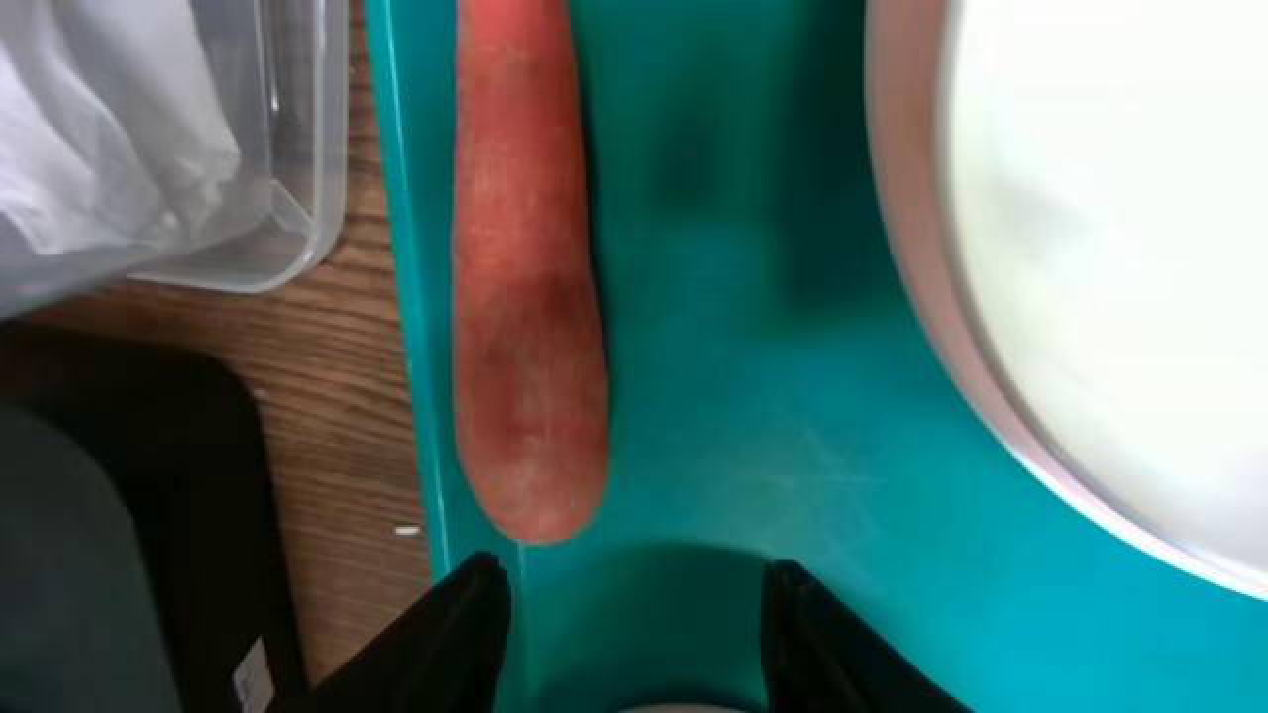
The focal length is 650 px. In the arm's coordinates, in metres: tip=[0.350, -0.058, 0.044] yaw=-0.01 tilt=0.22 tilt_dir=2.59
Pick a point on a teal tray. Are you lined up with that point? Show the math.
Teal tray: pixel (803, 446)
Where the gripper would land: (673, 443)
Offset right in the picture ≈ 0.027 m
Offset up in the picture ≈ 0.001 m
Picture right, in the arm's axes = (cos(yaw), sin(yaw)) = (cos(-0.01), sin(-0.01)) = (1.000, -0.010)
Picture up, in the arm's axes = (-sin(yaw), cos(yaw)) = (0.010, 1.000)
Move = offset right * picture right + offset up * picture up = 0.027 * (1.000, -0.010) + 0.001 * (0.010, 1.000) = (0.027, 0.001) m
Goal = tip + move = (0.350, -0.058) + (0.027, 0.001) = (0.377, -0.057) m
Length of the move = sqrt(0.027^2 + 0.001^2) = 0.027 m
Lined up (within 0.02 m)? 0.027 >= 0.02, so no
